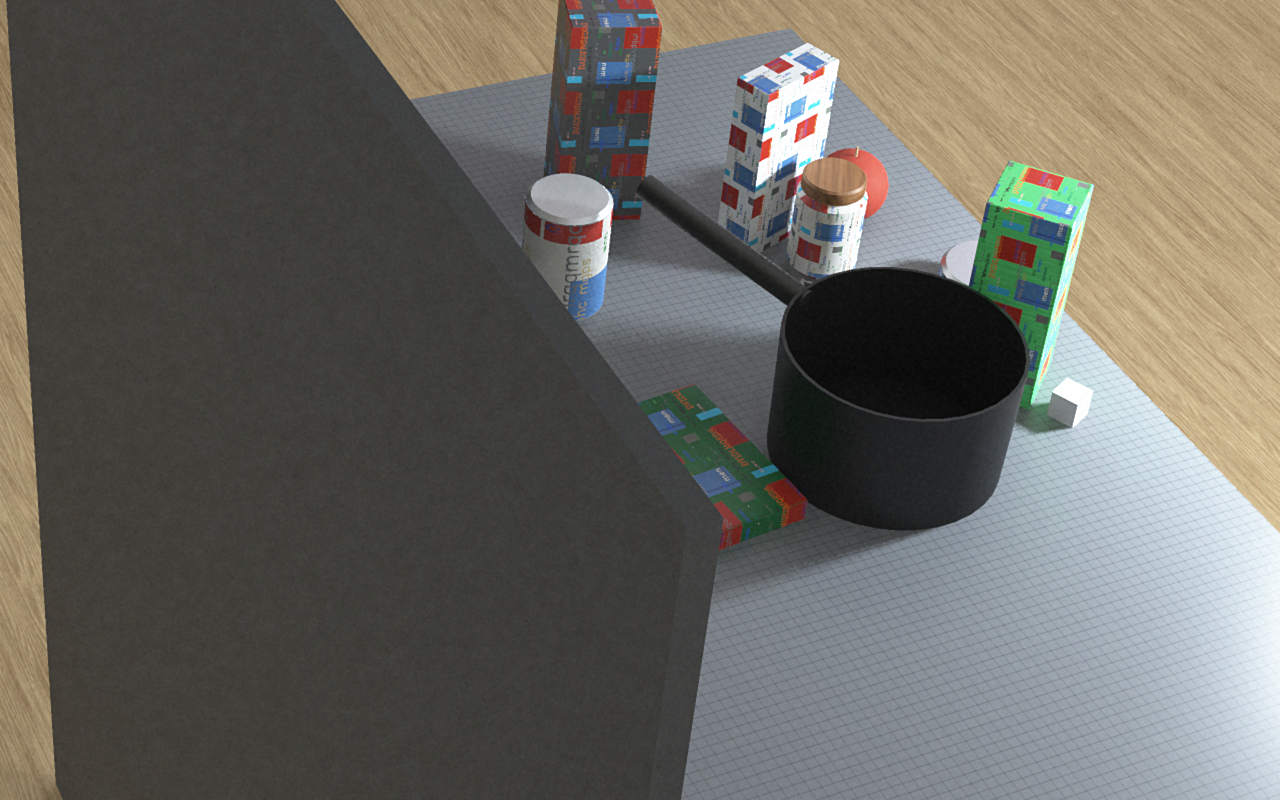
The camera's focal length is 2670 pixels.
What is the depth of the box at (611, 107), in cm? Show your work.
Physical size ≈ 9.2 cm
Edges: (550, 102), (652, 111)
Size in pixels = √((652 - 550)² + (111 - 102)²) = 102 px
Depth = focal length · physical size / size in pixels = 2670 · 9.2 / 102 = 240.8 cm
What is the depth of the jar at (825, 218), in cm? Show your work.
Physical size ≈ 6.1 cm
Edges: (793, 213), (862, 224)
Size in pixels = √((862 - 793)² + (224 - 213)²) = 70 px
Depth = focal length · physical size / size in pixels = 2670 · 6.1 / 70 = 232.7 cm
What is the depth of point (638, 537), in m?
1.315
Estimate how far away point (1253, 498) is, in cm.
347.9
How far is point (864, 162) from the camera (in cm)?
242.1
